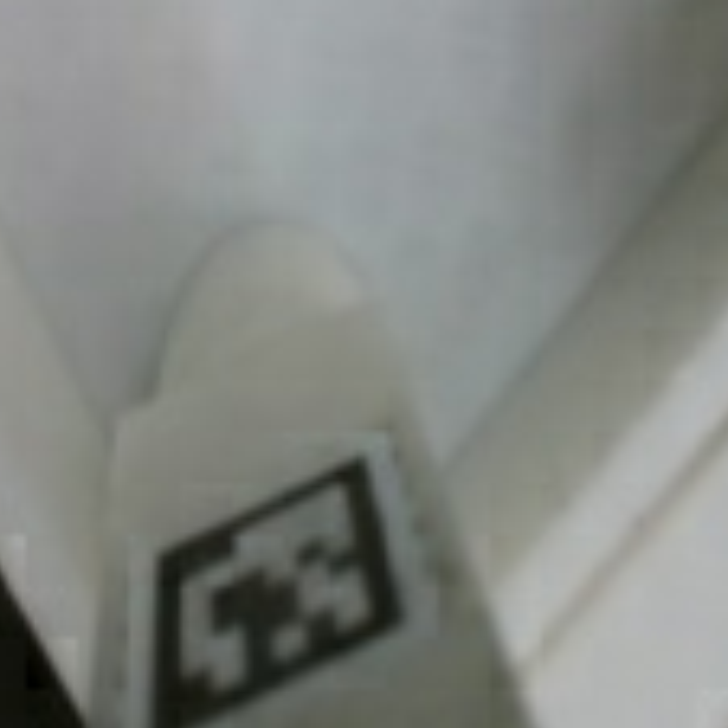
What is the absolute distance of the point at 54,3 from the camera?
133 millimetres

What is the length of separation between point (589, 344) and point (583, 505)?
20mm

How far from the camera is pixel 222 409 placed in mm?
102

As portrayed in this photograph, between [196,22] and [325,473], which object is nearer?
[325,473]

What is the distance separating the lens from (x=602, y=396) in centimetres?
13.3

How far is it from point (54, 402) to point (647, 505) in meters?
0.077

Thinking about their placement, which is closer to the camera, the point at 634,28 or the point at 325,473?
the point at 325,473

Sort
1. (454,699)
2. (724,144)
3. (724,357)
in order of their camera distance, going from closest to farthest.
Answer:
(454,699)
(724,357)
(724,144)

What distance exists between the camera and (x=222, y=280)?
139 mm

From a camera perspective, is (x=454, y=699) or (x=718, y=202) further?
(x=718, y=202)

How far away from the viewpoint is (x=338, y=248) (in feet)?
0.472

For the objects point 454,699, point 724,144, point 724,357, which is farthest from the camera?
point 724,144

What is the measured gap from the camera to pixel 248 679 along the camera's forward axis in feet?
0.245

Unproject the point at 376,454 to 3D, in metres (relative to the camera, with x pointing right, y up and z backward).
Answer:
(0.001, -0.004, -0.089)

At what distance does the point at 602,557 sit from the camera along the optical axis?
0.127m

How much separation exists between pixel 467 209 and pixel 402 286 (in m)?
0.011

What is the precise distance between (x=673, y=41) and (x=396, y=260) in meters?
0.042

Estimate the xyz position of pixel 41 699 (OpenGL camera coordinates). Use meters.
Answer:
(-0.048, -0.028, -0.151)

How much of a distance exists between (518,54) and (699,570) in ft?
0.151

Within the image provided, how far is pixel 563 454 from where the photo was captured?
13.2cm

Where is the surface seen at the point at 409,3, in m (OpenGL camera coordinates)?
(0.006, 0.028, -0.139)

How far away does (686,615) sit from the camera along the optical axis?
0.423ft

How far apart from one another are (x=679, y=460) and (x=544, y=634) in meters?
0.020
